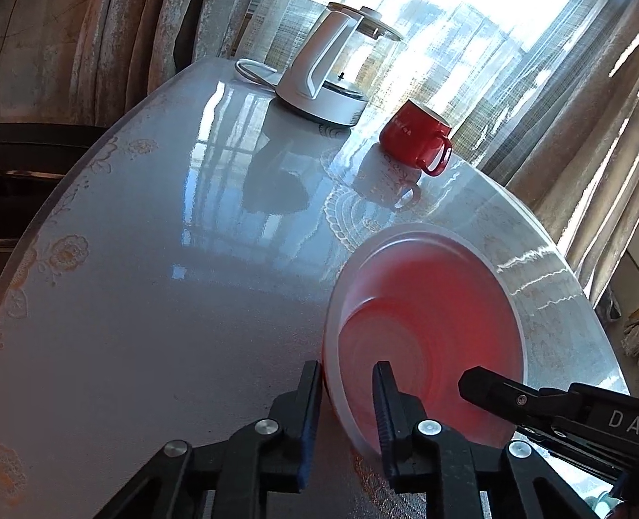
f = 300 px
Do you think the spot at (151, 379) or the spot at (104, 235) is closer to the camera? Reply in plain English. The spot at (151, 379) is closest.
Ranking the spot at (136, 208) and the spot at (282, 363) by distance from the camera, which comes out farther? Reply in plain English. I'd go with the spot at (136, 208).
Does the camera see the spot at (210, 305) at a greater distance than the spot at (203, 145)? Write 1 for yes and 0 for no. 0
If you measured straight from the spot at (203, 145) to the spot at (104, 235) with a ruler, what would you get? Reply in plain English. 13.1 cm or so.
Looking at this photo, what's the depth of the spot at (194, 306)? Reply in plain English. 14.2 cm, roughly.
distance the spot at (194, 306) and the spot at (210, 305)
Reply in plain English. 0.9 cm
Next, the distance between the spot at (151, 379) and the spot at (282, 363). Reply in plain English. Straight line: 6.5 cm.
